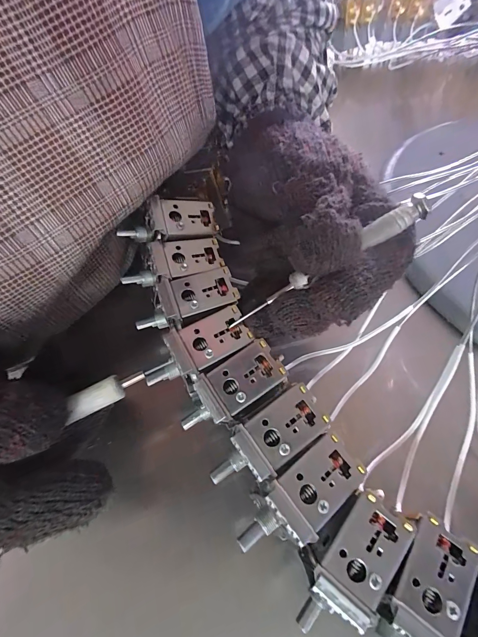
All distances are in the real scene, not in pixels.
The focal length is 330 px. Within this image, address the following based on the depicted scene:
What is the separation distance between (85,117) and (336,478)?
177mm

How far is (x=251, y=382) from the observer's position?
0.144 m

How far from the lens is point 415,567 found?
114 mm

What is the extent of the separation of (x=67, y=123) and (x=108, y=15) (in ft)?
0.139

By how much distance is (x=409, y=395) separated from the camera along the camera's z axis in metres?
0.246

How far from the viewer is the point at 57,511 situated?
117 mm

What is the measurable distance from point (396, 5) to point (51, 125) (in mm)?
476

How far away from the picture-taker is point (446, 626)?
4.18 inches

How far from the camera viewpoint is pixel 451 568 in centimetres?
11.4

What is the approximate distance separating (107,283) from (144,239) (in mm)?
52

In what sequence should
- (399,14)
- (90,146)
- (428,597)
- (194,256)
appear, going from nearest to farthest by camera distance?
(428,597)
(90,146)
(194,256)
(399,14)

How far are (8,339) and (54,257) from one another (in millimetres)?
55

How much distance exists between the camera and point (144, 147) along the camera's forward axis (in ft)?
0.495

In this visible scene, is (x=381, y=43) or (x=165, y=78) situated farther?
(x=381, y=43)

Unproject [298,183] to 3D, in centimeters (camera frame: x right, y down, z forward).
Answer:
(2.6, -5.9, 14.2)

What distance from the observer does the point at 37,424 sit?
12.0 cm

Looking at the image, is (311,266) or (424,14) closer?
(311,266)

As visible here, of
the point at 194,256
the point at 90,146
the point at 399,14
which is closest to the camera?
the point at 90,146

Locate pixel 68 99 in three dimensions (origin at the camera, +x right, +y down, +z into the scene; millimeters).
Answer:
(-68, -87, 130)

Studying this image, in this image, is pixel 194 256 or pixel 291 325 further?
pixel 194 256

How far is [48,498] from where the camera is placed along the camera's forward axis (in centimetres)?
11.7

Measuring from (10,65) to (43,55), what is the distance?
0.49 inches

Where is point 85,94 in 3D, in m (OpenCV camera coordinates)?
(-0.062, -0.091, 0.132)
